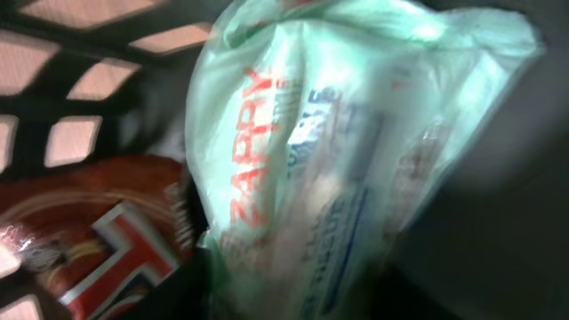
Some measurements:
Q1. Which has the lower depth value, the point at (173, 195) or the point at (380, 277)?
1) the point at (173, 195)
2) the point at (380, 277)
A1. 2

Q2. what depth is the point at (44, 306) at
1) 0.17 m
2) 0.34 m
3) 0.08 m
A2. 3

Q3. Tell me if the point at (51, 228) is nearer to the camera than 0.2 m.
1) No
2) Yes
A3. 2

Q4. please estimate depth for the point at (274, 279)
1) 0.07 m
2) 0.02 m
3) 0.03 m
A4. 1

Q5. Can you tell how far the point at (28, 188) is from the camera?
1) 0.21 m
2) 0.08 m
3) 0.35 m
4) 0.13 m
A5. 2

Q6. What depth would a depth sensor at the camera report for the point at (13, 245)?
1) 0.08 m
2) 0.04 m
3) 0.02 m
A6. 1

